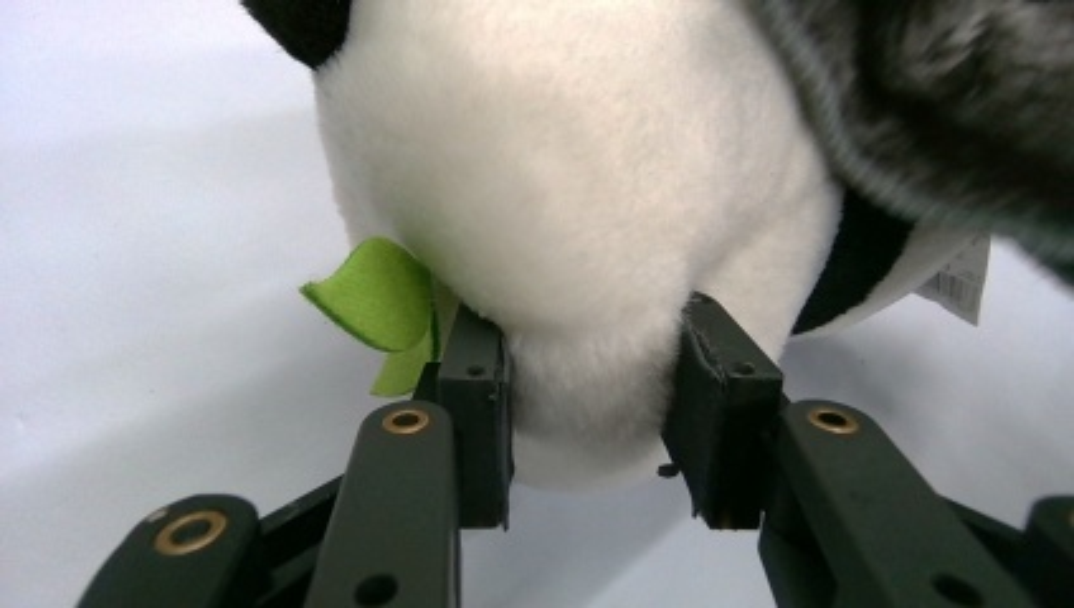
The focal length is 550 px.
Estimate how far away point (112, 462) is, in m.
0.13
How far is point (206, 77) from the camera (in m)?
0.21
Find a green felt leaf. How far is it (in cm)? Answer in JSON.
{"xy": [373, 297], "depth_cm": 8.6}
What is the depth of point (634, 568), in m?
0.16
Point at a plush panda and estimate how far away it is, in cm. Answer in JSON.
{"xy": [614, 155], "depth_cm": 8.0}
